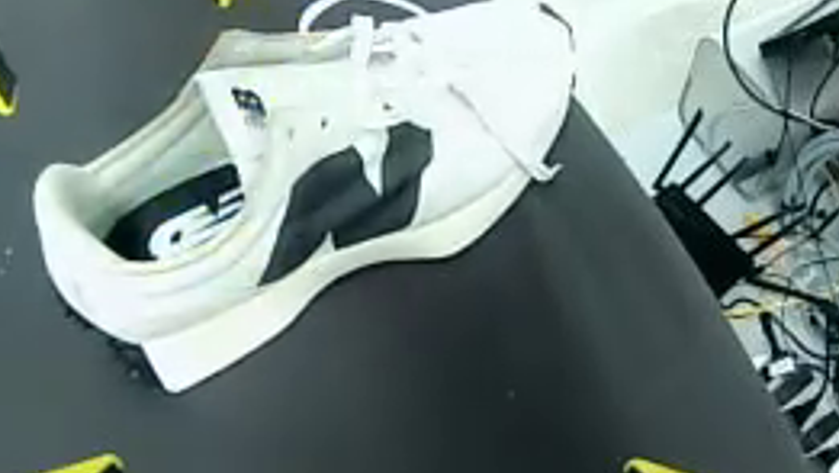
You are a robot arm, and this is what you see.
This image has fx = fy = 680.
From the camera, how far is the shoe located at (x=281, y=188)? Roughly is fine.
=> 27 centimetres.
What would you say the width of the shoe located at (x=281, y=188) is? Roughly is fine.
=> 13 centimetres.
